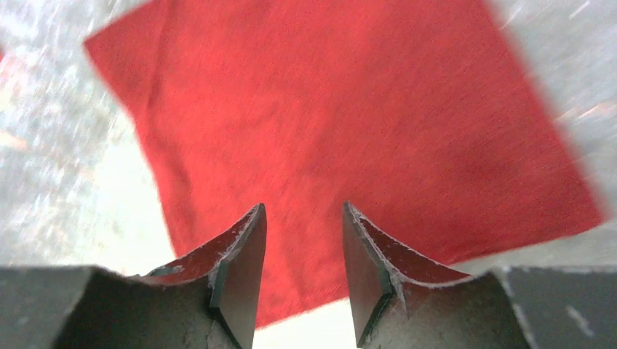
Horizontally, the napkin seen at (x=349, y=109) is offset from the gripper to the right.
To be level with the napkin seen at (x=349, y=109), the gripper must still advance 0.07 meters.
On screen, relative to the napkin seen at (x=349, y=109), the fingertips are lower.
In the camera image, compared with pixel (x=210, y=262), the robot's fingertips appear higher.
